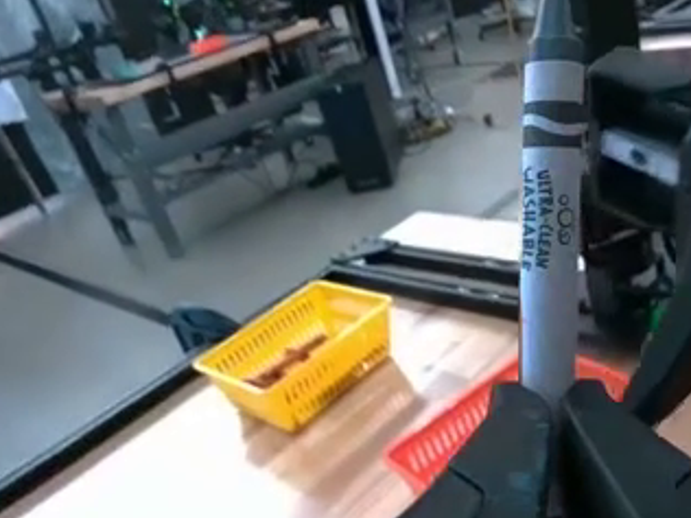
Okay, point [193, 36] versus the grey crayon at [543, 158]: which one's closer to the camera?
The grey crayon at [543, 158]

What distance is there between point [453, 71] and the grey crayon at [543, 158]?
5.66 m

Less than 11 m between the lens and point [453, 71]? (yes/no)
Yes

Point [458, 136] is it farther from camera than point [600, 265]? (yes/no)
Yes

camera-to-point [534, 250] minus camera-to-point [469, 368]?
-0.51 m

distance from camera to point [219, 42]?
3.68 m

